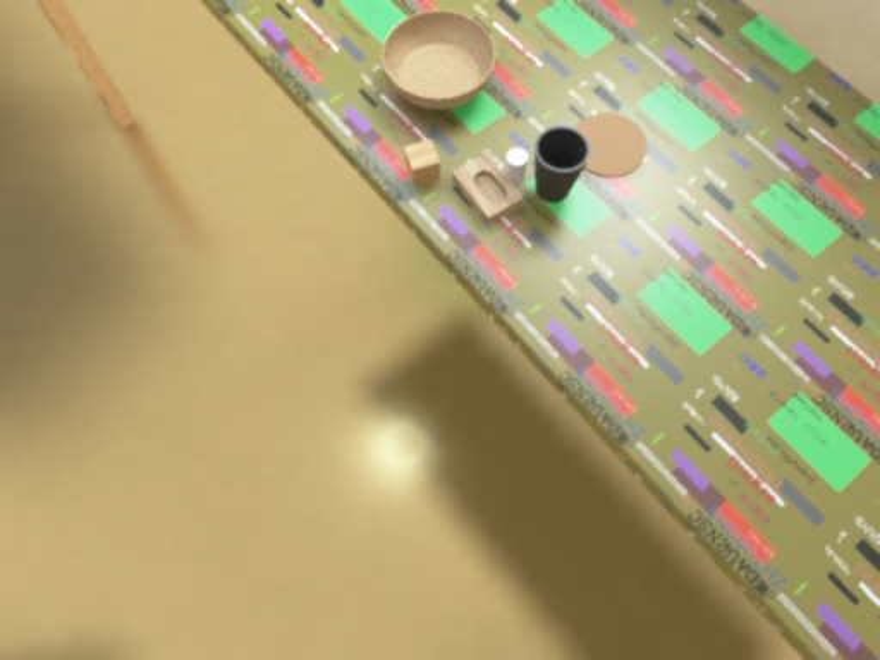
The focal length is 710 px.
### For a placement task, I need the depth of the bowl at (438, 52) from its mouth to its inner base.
Roughly 37 mm

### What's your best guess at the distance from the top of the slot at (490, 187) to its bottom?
Roughly 10 mm

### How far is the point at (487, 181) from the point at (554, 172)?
Roughly 100 mm

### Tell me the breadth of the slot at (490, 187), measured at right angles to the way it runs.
Roughly 24 mm

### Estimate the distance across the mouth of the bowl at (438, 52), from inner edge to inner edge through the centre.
Roughly 133 mm

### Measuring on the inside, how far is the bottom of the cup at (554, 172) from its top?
Roughly 68 mm

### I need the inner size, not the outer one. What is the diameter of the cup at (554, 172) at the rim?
Roughly 53 mm

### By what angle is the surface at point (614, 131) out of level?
Roughly 0°

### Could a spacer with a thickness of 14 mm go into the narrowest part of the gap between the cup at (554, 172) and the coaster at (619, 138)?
Yes

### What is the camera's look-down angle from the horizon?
Roughly 68°

